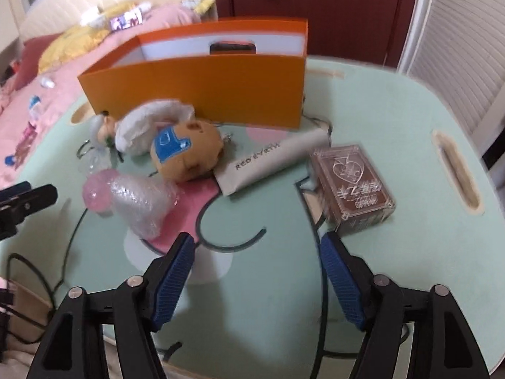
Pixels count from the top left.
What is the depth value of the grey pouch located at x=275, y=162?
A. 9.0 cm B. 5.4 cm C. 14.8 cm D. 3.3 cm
C
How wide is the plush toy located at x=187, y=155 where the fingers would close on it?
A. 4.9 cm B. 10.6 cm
A
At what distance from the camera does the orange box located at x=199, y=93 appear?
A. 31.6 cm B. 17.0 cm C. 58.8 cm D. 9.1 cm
B
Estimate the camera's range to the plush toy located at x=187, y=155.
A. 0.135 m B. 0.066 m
A
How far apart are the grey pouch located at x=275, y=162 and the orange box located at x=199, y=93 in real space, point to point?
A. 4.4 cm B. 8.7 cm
B
